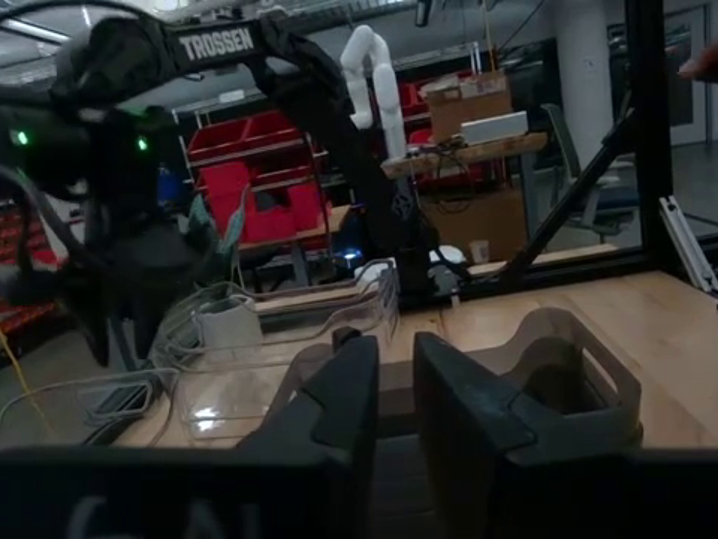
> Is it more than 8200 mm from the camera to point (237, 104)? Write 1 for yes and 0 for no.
0
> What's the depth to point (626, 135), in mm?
706 mm
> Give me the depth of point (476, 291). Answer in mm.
779 mm
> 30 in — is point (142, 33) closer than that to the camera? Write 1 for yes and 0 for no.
1
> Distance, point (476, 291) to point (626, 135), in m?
0.32 m
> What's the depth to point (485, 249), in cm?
249 cm
